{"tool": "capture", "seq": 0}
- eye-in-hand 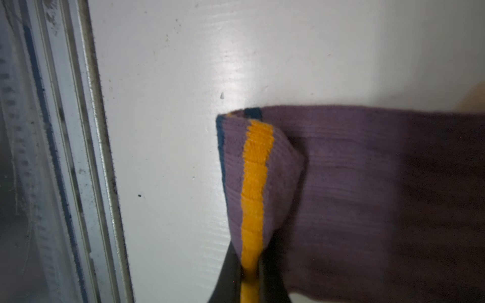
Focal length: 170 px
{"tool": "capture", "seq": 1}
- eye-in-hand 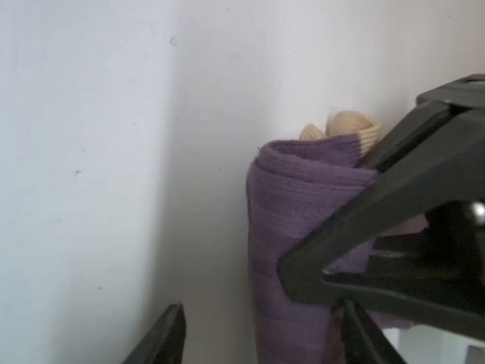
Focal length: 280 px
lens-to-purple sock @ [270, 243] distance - 4.1 in
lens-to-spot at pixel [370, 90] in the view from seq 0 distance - 3.0 in
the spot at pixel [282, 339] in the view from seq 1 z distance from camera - 4.2 in
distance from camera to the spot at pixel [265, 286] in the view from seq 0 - 2.5 in
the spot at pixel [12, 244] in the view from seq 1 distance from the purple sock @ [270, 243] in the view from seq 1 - 3.1 in
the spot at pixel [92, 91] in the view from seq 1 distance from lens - 3.5 in
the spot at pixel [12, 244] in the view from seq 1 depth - 3.3 in
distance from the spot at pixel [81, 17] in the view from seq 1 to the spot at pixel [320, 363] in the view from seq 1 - 5.4 in
